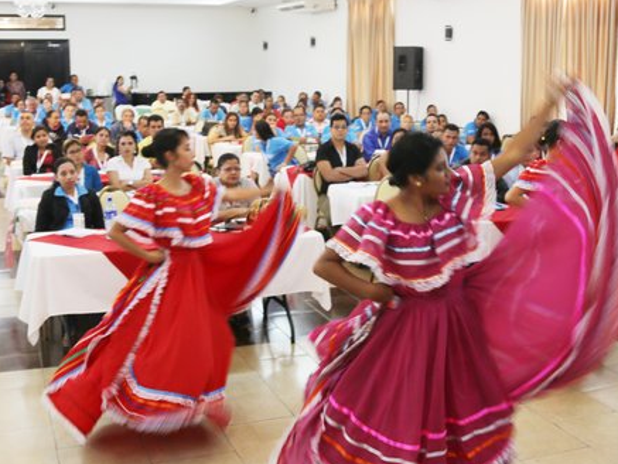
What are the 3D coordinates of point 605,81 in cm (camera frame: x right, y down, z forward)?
(329, -167, 993)

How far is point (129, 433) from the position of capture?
4445 mm

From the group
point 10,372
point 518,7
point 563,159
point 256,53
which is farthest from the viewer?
point 256,53

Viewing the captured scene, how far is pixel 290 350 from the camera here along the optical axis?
577 centimetres

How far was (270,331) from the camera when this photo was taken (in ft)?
20.2

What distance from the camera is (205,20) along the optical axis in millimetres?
22719

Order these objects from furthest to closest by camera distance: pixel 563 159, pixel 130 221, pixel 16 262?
pixel 16 262 → pixel 130 221 → pixel 563 159

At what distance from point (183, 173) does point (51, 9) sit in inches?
706

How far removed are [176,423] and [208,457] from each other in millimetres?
225

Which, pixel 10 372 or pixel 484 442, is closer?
pixel 484 442

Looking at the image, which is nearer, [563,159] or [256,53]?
[563,159]

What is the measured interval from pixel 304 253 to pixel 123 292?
1.58 meters

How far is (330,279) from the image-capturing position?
3.03 metres

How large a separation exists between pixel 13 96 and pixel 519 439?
54.8ft

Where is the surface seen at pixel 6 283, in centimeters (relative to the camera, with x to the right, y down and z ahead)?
(-248, 42, 749)

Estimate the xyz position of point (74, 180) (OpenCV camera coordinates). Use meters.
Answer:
(-1.55, -0.34, 5.99)

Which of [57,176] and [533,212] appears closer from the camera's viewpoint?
[533,212]

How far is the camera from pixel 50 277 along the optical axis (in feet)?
16.3

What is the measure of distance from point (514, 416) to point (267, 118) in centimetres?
1110

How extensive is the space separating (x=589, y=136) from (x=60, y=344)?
4094 mm

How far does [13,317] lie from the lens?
21.5 ft

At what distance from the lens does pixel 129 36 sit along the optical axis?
876 inches

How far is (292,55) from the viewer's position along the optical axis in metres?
20.4
